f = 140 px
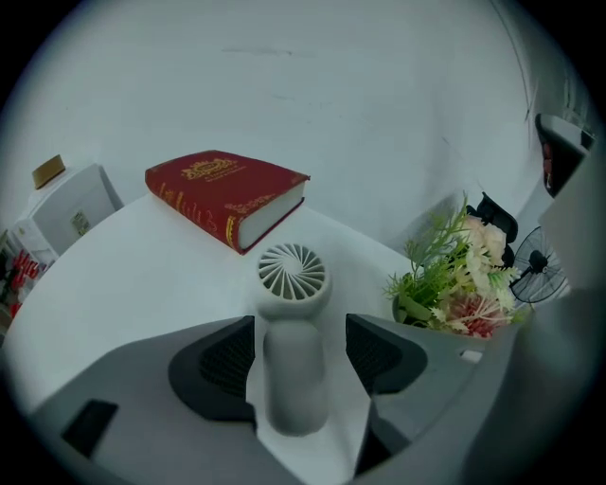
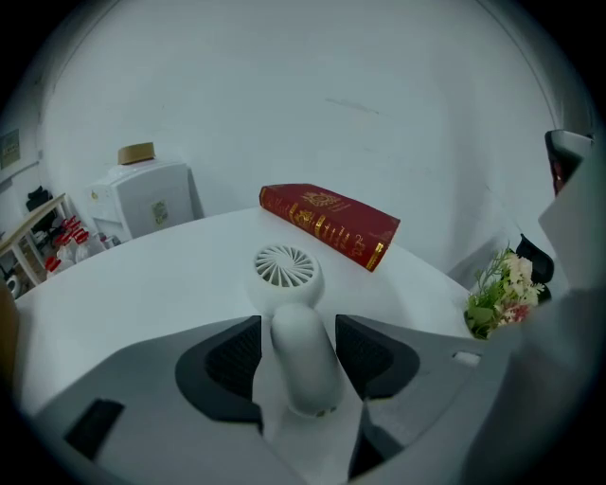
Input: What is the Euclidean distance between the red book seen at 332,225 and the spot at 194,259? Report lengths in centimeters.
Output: 22.0
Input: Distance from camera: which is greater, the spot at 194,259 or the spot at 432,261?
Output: spot at 432,261
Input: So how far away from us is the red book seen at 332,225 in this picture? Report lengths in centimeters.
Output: 22.6
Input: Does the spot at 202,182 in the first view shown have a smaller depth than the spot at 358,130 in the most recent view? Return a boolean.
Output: True
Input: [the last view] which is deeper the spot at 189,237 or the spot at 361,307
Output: spot at 189,237
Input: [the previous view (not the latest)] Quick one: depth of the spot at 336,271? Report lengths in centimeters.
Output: 18.4
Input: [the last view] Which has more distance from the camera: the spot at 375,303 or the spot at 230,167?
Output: spot at 230,167
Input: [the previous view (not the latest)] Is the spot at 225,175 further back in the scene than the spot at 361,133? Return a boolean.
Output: False
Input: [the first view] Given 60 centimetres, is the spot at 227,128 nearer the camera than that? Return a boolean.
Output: True
